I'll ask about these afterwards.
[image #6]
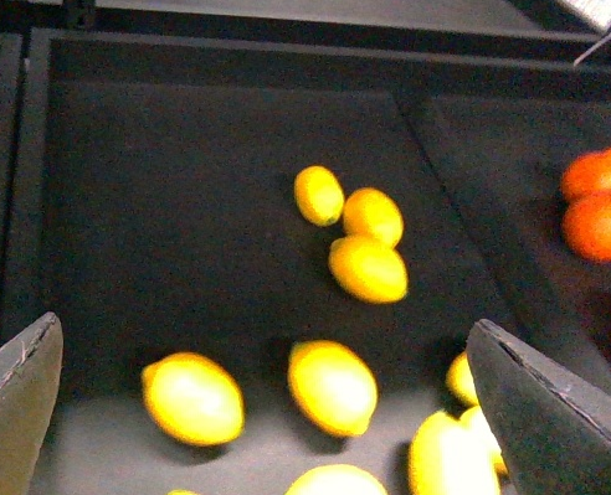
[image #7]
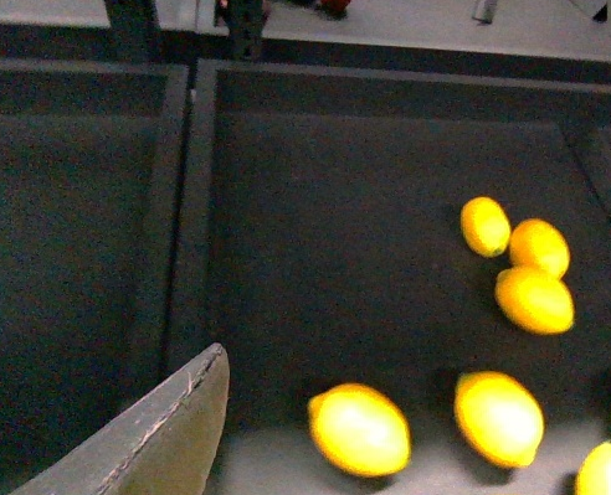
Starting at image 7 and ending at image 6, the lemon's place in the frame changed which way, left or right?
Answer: left
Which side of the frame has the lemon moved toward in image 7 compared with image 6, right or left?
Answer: right
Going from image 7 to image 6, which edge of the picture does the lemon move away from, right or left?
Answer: right
